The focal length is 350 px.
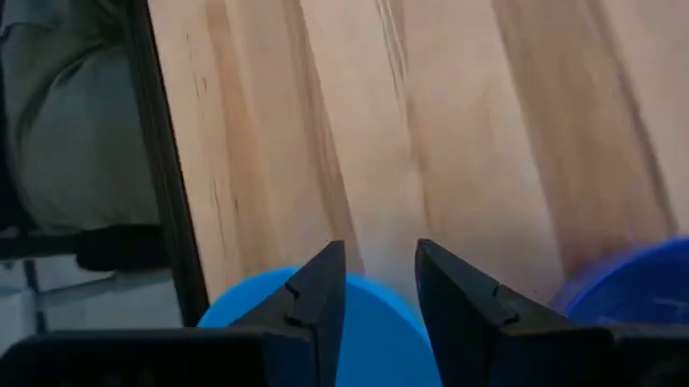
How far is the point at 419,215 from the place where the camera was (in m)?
0.167

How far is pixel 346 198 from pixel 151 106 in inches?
5.72

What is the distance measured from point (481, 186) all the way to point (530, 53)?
62 mm

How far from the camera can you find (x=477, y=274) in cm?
8.0

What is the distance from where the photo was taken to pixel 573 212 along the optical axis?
0.147 m

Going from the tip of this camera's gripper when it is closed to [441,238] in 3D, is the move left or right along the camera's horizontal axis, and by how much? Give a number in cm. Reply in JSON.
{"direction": "right", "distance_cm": 3.2}

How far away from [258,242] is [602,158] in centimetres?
17.0

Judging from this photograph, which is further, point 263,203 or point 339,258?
point 263,203

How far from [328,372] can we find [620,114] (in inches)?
5.98

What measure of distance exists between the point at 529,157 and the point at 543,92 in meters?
0.029

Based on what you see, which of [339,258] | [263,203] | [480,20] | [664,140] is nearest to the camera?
[339,258]

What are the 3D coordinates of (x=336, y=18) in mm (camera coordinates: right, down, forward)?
(-8, -92, 182)

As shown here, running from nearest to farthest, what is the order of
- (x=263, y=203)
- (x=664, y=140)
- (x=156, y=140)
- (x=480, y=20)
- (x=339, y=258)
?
(x=339, y=258) < (x=664, y=140) < (x=480, y=20) < (x=263, y=203) < (x=156, y=140)

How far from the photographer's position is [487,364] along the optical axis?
62 millimetres

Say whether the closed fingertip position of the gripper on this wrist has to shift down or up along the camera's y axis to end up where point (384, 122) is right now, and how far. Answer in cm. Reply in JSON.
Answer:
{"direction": "up", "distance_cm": 5.5}

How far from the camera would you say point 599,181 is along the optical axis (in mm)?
144

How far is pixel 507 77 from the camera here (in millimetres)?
156

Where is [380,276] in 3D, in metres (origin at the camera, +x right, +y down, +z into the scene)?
(0.014, 0.041, 0.173)

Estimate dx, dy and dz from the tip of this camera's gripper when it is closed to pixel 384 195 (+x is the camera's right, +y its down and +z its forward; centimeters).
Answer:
(0.6, -1.8, 6.4)

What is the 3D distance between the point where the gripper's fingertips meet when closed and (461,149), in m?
0.077

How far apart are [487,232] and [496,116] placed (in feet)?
0.173

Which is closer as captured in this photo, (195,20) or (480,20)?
(480,20)

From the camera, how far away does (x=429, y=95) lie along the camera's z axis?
16.6 cm

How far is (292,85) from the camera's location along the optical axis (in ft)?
0.621

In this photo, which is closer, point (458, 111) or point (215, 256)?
point (458, 111)

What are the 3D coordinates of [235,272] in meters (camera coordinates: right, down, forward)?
(-0.067, 0.045, 0.200)

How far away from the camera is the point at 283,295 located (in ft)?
0.225
